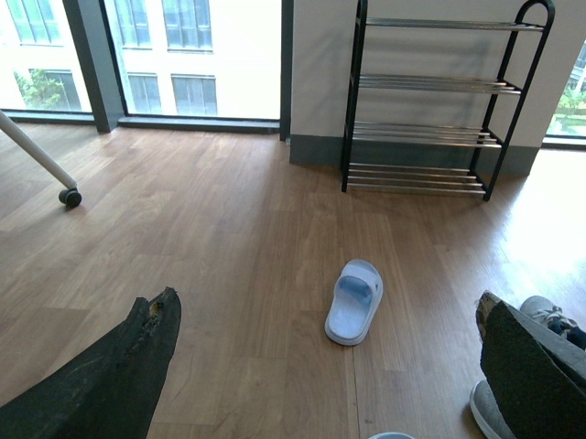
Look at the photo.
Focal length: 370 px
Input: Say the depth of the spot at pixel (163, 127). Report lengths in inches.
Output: About 71.8 in.
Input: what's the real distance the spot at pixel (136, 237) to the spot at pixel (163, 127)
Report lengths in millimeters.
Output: 999 mm
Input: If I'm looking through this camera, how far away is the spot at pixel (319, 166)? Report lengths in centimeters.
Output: Looks like 141.2 cm.
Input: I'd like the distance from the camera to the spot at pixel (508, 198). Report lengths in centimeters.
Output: Close to 119.4 cm.
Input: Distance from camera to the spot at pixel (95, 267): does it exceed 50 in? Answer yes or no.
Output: No
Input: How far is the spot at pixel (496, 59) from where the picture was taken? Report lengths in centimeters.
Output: Around 115.6 cm.
